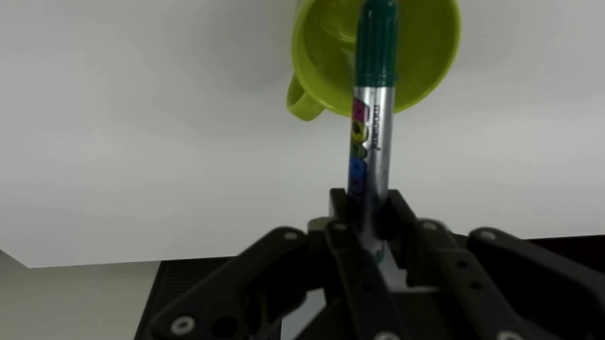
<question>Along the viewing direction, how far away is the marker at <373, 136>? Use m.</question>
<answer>0.144 m from the camera.</answer>
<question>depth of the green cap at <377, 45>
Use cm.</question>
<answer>13.5 cm or so.</answer>
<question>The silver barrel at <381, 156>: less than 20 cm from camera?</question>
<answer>Yes</answer>
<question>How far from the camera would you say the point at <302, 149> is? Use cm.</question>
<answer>36.8 cm from the camera.</answer>
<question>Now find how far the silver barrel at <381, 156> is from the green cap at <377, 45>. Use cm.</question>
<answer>4.4 cm</answer>
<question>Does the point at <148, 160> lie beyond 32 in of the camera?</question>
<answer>No</answer>
